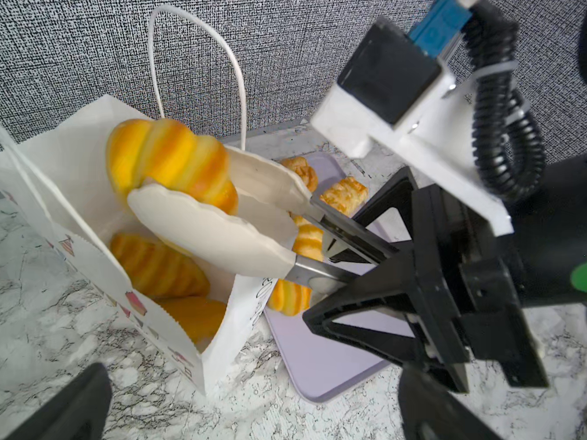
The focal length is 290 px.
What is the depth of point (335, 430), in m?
0.388
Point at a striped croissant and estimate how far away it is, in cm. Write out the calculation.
Location: (157, 150)
Opposite edges: (106, 158), (228, 168)
Apparent span = sqrt((228 - 106)**2 + (168 - 158)**2) = 122 px
True span ~ 6.6 cm
Depth = focal length * true span / apparent span = 290 * 6.6 / 122 = 15.7 cm
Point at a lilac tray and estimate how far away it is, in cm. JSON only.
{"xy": [327, 366], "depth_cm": 42.3}
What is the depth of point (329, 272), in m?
0.159
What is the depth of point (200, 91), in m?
0.564
